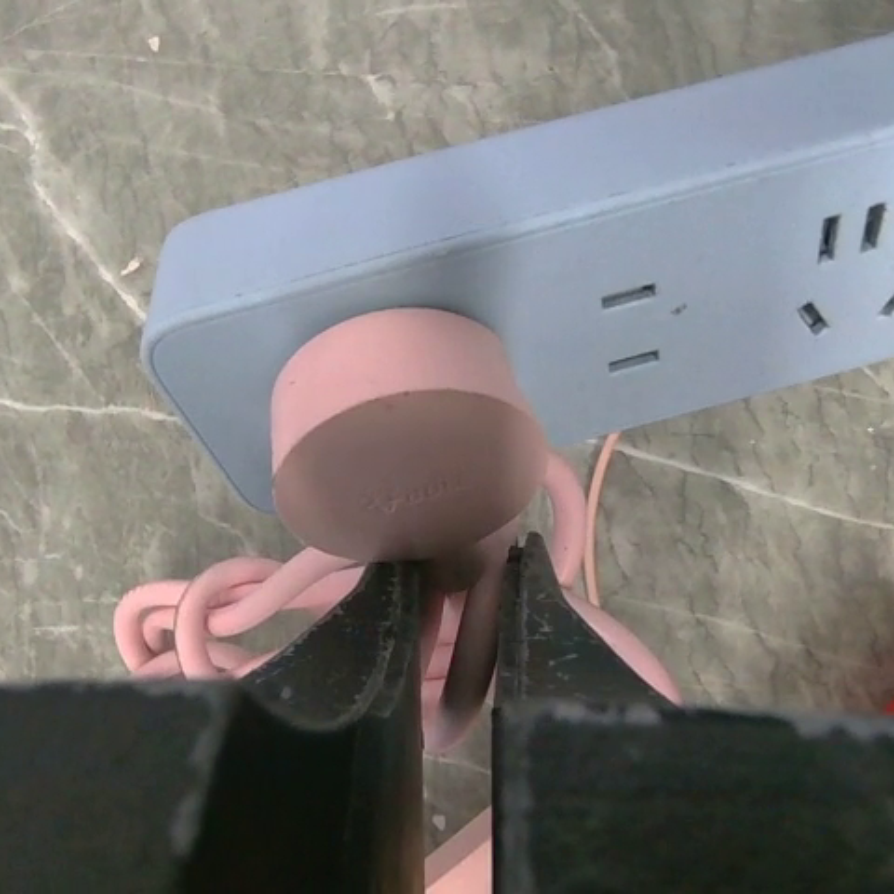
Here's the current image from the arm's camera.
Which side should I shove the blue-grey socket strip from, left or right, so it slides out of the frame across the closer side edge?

left

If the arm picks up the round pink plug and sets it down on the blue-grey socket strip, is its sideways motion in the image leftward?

no

